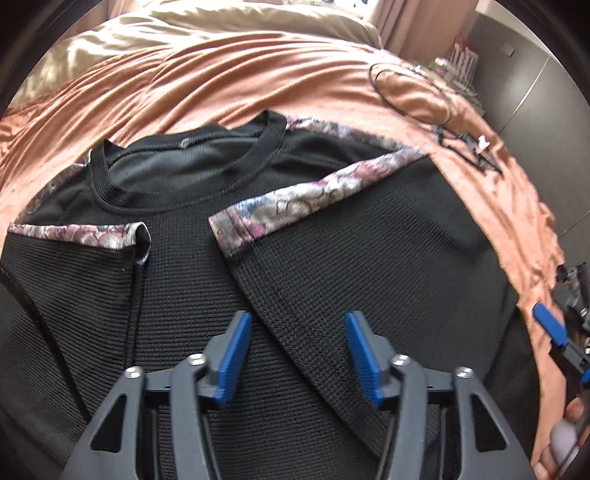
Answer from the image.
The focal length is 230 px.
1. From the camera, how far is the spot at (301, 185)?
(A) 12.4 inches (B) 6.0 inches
B
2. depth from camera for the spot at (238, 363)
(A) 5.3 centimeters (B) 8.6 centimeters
B
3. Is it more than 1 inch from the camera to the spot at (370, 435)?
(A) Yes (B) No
A
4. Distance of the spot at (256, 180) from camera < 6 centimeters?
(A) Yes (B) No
B
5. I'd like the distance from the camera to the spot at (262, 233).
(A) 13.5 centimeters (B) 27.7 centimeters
A
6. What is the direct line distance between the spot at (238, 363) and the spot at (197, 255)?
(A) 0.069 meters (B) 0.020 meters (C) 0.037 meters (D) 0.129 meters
A
